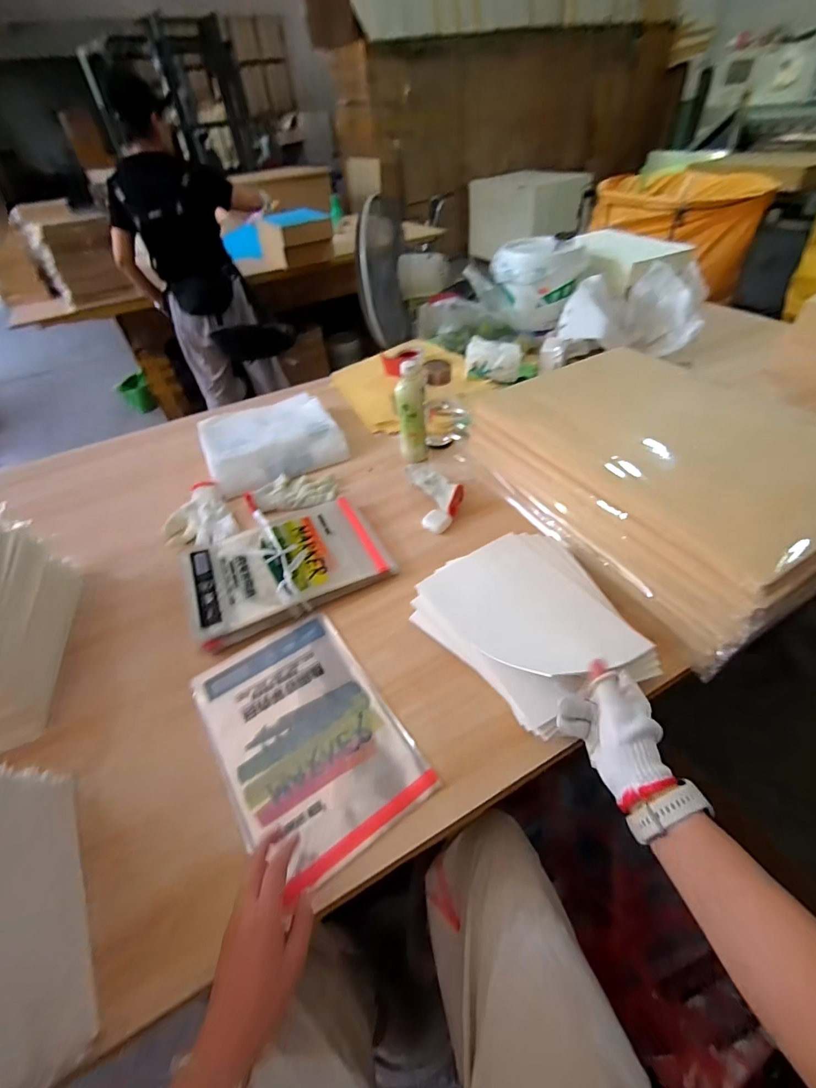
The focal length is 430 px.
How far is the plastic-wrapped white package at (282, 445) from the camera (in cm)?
104.6
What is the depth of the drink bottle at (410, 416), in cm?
92.4
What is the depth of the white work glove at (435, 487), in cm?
88.0
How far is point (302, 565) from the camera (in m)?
0.755
